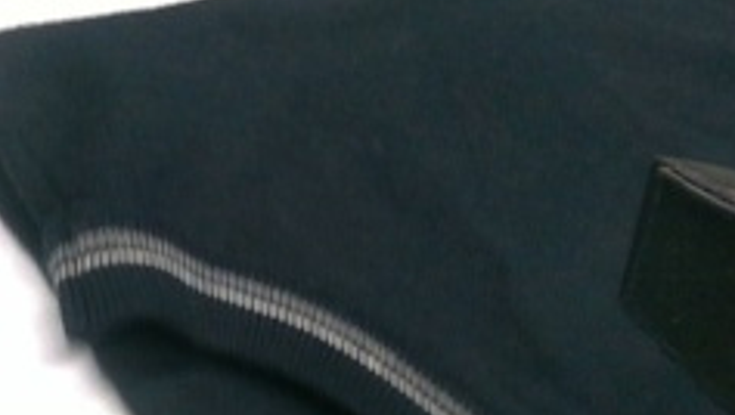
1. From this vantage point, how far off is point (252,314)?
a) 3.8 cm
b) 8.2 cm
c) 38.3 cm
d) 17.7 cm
d
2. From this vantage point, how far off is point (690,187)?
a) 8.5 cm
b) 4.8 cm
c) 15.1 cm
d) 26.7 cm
a
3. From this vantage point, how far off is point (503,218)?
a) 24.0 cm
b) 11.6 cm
a
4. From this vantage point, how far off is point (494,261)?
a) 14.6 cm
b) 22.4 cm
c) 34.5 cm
b
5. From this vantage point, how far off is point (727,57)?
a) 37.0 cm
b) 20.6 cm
a
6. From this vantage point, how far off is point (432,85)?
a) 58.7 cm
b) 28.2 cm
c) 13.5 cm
b
